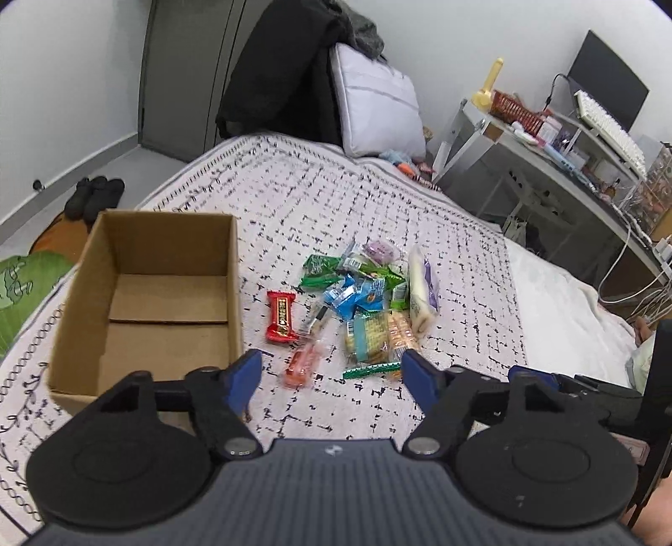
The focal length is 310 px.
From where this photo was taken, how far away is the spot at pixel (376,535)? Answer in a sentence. The depth of the spot at pixel (376,535) is 37 millimetres.
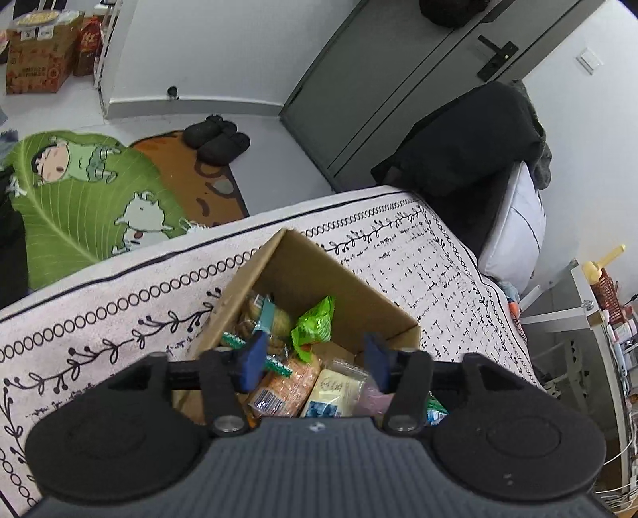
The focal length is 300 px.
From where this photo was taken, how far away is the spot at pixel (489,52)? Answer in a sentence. The depth of the spot at pixel (489,52) is 731 millimetres.
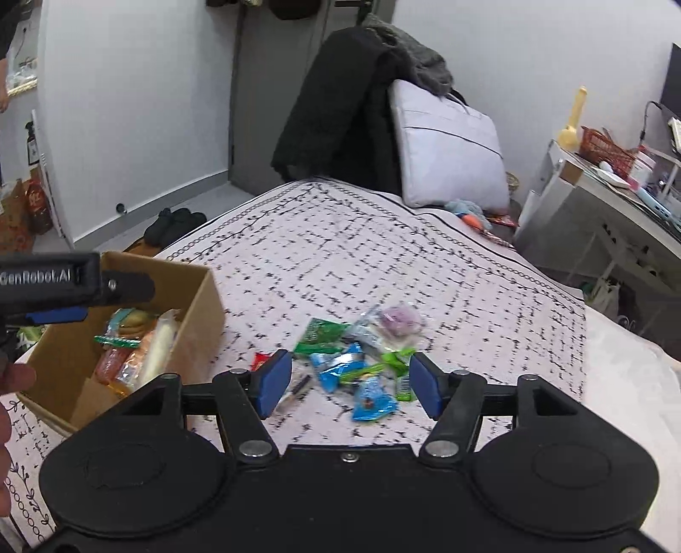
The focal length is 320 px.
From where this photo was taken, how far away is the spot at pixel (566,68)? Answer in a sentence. The depth of the spot at pixel (566,68) is 590 millimetres.
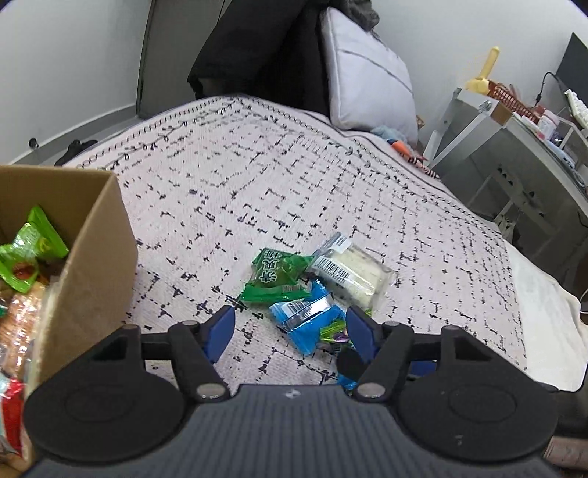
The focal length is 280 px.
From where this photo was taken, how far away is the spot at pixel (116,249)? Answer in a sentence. The depth of the spot at pixel (116,249) is 136 millimetres.
